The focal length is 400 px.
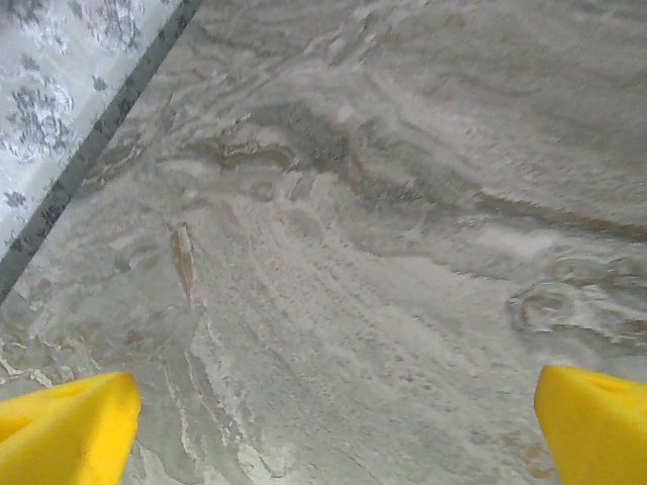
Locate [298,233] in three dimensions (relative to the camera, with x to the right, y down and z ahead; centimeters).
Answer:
(-1.7, -0.5, 22.9)

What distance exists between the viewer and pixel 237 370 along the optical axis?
0.20 metres

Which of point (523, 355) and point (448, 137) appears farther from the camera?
point (448, 137)

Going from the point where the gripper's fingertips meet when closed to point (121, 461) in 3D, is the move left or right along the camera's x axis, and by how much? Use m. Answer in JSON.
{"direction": "left", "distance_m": 0.048}

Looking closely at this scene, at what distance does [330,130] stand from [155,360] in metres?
0.17

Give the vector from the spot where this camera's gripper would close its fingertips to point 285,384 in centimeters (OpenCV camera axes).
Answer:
(-2.2, 3.3, 9.9)

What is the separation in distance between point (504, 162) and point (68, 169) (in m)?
0.33

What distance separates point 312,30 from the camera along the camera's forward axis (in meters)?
0.31

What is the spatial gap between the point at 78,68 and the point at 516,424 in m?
0.38

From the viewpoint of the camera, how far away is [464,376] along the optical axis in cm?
17.6

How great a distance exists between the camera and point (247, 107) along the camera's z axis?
0.29 metres

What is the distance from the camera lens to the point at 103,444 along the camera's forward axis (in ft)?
0.27

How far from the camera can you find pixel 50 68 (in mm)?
292

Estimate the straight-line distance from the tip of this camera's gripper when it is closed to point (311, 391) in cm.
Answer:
10.1

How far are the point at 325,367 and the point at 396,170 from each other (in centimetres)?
11.9

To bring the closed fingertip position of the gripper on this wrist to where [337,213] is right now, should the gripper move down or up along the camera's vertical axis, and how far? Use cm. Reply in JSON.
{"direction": "up", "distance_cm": 5.2}

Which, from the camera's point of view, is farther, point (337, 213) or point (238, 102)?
point (238, 102)

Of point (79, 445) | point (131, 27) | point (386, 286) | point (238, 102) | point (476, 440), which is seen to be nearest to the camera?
point (79, 445)

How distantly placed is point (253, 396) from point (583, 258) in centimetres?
17.2

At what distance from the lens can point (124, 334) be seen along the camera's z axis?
8.84 inches

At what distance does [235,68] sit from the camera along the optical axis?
1.028ft

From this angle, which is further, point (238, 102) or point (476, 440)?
point (238, 102)

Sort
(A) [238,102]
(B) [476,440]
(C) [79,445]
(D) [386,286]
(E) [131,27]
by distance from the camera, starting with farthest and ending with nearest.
(E) [131,27]
(A) [238,102]
(D) [386,286]
(B) [476,440]
(C) [79,445]

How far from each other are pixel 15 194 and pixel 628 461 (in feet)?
1.18

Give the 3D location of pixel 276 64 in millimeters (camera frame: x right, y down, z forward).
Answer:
(-40, -138, 304)

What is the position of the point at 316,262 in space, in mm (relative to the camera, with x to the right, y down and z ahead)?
(-6, 10, 218)

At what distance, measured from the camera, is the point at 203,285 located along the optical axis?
0.23 metres
